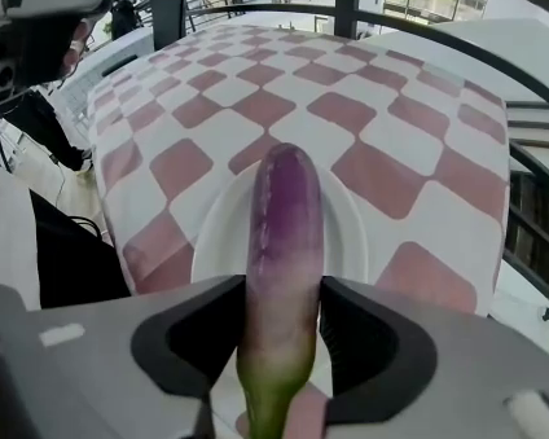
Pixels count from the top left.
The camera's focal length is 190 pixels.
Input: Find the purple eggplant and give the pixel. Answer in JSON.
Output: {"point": [285, 235]}
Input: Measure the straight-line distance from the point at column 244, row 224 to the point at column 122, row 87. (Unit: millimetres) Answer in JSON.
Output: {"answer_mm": 595}
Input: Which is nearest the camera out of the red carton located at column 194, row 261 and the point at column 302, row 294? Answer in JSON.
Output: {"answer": null}
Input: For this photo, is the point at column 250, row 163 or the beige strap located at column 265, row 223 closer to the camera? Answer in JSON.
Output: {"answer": null}
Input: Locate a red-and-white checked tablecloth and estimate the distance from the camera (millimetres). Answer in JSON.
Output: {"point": [387, 137], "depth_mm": 193}
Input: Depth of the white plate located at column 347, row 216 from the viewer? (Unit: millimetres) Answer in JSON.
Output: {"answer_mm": 153}
